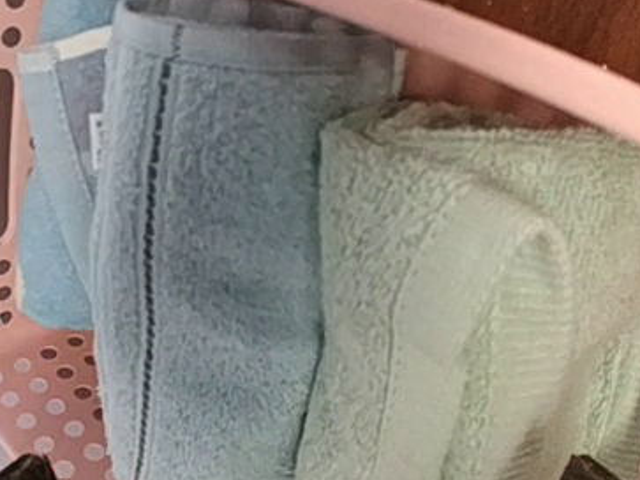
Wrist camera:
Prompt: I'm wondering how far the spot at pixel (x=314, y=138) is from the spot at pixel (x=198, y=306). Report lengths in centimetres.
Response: 5.1 cm

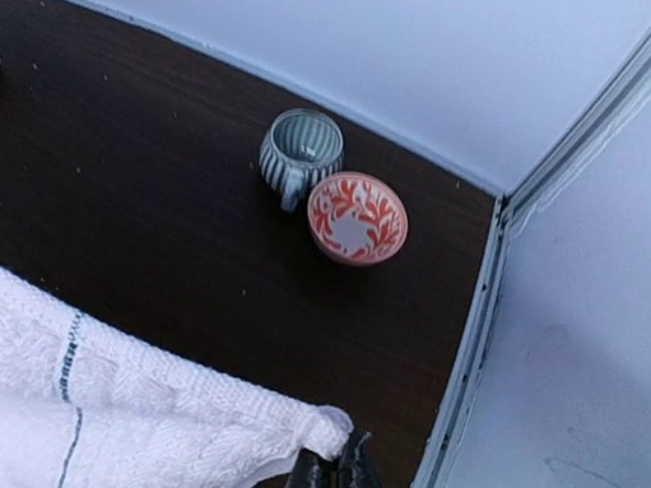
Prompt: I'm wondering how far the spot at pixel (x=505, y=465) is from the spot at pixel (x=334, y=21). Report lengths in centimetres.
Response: 57.4 cm

